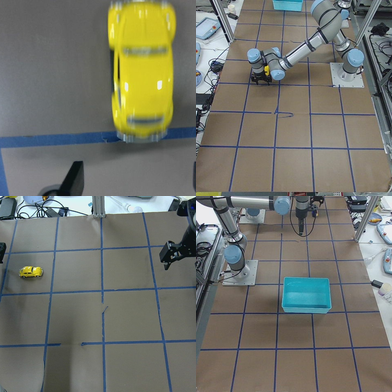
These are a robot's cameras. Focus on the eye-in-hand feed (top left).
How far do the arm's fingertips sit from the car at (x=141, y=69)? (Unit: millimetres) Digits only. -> 86
